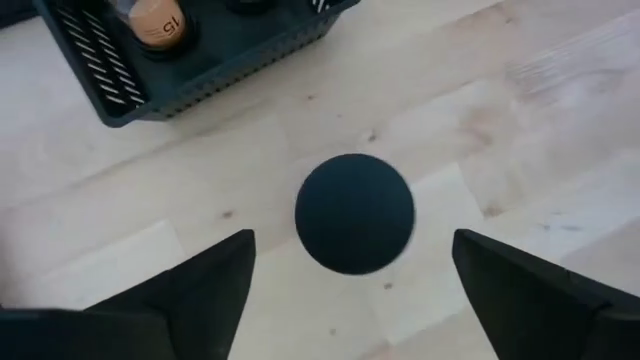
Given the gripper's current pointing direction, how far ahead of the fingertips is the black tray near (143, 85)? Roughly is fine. Roughly 13 cm
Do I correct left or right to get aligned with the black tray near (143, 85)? Left
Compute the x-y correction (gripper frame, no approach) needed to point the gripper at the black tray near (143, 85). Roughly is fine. 13 cm left; 4 cm up
